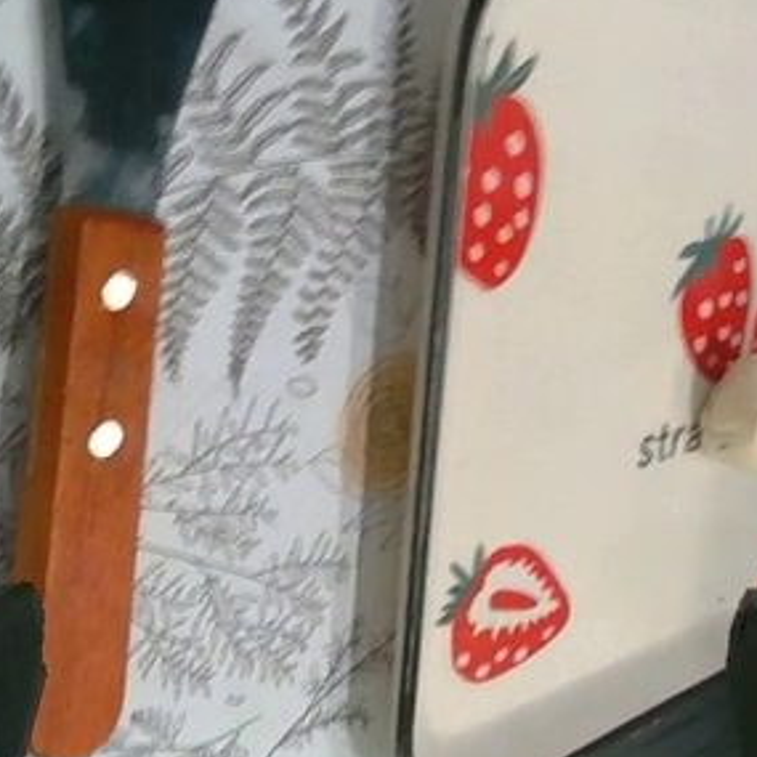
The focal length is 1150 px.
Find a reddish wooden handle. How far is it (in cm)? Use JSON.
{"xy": [107, 248], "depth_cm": 22.1}
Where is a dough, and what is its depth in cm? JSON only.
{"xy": [755, 423], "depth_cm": 39.3}
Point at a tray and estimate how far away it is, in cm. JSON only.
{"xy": [726, 104], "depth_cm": 37.1}
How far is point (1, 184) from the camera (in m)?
0.22
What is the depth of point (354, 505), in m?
0.31
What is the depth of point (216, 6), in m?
0.24
